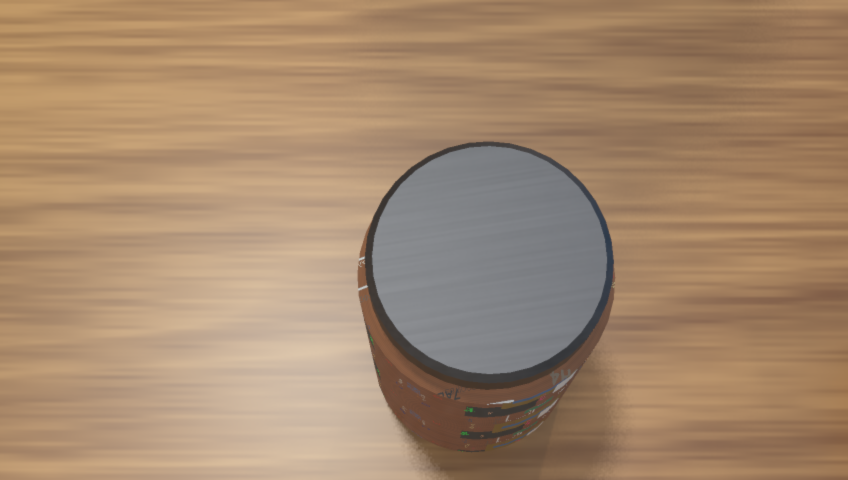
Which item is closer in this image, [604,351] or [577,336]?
[577,336]

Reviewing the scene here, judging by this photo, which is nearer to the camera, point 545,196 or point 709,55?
point 545,196

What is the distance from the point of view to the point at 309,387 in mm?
481

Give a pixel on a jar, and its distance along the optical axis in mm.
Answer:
(483, 292), 341 mm

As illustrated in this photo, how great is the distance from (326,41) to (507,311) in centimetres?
20.6

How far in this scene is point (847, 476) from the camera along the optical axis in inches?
18.61

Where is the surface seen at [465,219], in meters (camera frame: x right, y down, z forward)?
(0.011, -0.005, 0.346)

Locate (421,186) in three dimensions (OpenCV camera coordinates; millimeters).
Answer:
(-1, -14, 348)

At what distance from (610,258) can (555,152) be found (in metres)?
0.16

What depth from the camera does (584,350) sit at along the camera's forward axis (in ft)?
1.17

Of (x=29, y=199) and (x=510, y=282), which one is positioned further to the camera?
(x=29, y=199)

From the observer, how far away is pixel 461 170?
0.35 m

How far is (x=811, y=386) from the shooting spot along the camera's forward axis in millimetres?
481

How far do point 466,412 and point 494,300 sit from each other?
0.05 meters

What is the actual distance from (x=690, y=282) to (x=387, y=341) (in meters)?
0.17

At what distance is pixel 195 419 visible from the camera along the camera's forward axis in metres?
0.48

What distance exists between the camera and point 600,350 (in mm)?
484

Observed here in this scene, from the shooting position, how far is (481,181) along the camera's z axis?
1.144 feet
